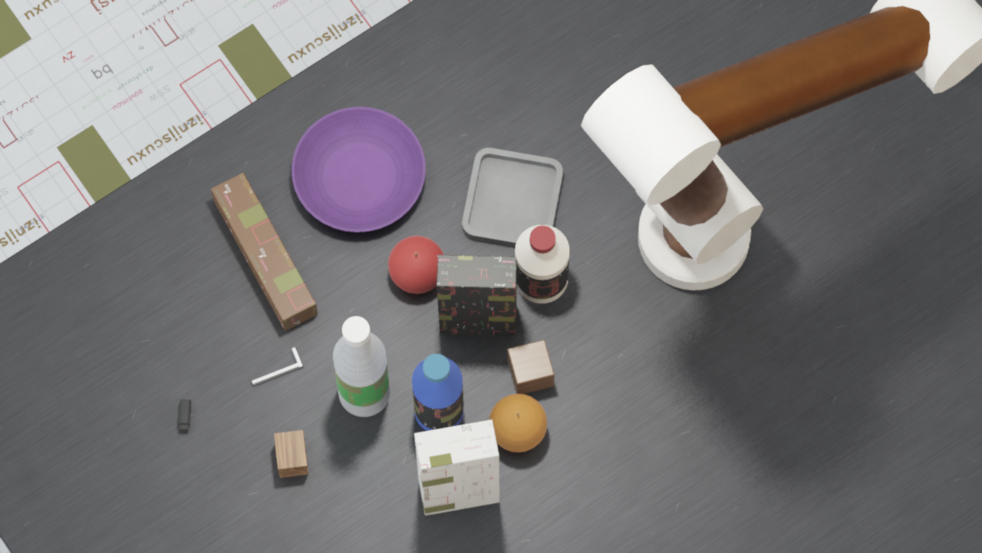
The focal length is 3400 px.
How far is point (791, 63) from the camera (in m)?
3.621
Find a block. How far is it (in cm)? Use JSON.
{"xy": [530, 367], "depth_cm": 393.8}
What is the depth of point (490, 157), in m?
4.070
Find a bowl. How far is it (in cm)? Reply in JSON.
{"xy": [358, 169], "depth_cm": 406.5}
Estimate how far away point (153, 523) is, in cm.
392.5
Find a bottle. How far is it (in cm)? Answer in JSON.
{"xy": [360, 369], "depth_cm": 382.1}
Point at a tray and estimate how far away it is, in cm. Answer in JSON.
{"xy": [510, 195], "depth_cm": 405.4}
